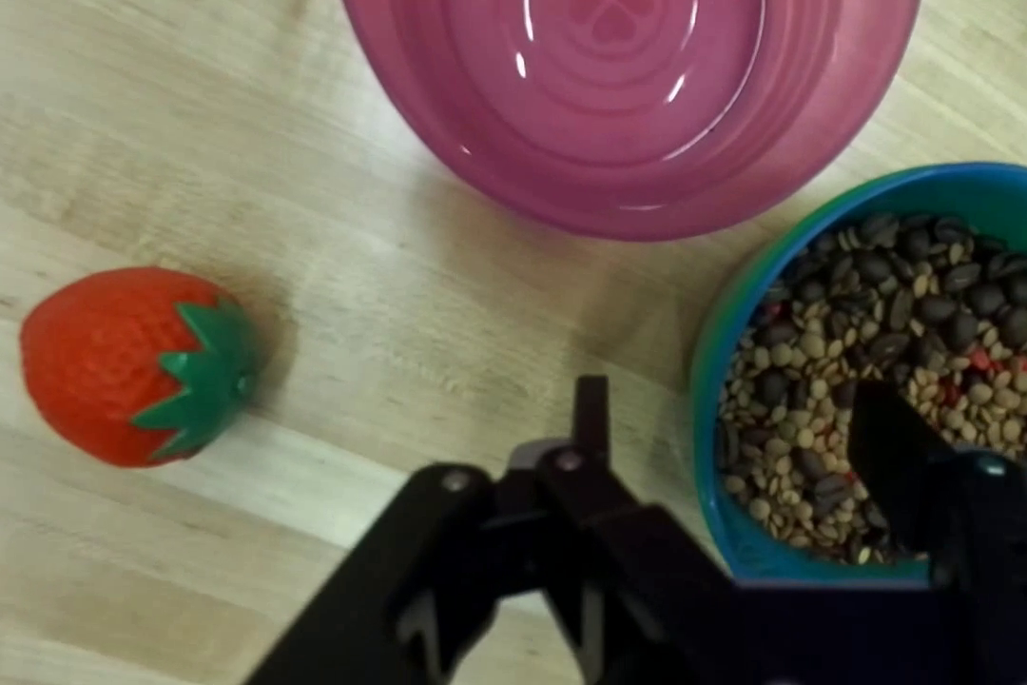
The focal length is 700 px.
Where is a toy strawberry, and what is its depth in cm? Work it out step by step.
Position in the image: (134, 367)
Edges: (92, 275), (195, 454)
Size in the image = sqrt((195 - 92)^2 + (454 - 275)^2) = 207 px
True size ≈ 4.4 cm
Depth = focal length * true size / size in the image = 700 * 4.4 / 207 = 14.9 cm
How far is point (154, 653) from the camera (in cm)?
19.2
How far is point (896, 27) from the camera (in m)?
0.141
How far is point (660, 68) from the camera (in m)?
0.182
